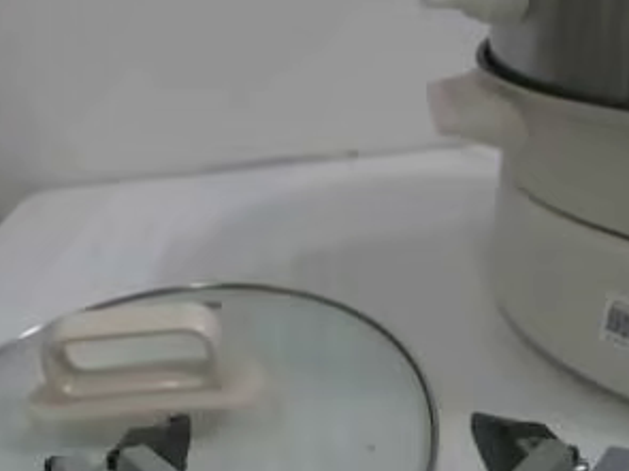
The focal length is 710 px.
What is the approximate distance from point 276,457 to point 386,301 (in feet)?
0.50

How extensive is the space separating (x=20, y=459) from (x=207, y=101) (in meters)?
0.42

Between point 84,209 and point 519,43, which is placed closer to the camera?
point 519,43

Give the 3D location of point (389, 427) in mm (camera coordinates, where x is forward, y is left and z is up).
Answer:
(338, -36, -93)

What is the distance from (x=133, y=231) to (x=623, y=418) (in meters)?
0.41

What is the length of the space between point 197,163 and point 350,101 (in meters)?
0.16

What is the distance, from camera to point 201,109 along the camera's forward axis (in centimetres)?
68.6

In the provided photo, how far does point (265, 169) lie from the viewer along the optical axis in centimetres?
69.7

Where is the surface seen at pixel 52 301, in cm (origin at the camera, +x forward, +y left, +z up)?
(49.9, 19.0, -4.8)

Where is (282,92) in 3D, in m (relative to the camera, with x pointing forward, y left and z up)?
(0.679, 0.031, 0.136)

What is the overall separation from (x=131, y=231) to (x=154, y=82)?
0.16 meters

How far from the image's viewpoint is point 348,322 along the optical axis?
0.42m

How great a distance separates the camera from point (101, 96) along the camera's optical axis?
0.68 meters

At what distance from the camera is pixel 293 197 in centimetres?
62.7

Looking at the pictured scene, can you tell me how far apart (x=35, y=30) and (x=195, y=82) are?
15.4 cm

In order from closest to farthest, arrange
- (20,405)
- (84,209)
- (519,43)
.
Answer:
(519,43) → (20,405) → (84,209)

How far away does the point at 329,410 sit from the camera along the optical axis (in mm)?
354

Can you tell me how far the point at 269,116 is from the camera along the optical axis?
68.9 cm

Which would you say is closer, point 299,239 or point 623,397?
point 623,397

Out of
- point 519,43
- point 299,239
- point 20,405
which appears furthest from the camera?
point 299,239

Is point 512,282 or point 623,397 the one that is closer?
point 623,397

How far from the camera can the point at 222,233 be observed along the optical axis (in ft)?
1.88

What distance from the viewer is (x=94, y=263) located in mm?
547
